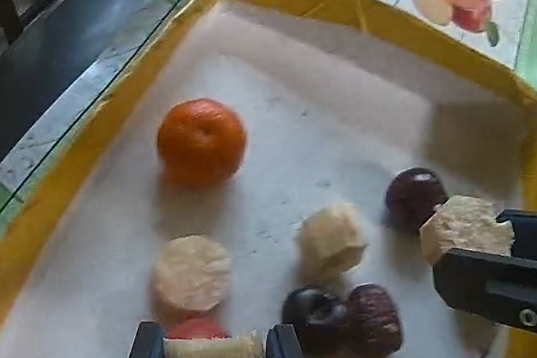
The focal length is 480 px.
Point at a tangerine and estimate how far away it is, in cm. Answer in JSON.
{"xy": [200, 138], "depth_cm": 18.1}
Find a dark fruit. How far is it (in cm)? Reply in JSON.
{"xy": [316, 313], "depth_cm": 16.4}
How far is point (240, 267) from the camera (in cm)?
19.3
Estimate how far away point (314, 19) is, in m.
0.227
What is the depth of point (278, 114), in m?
0.224
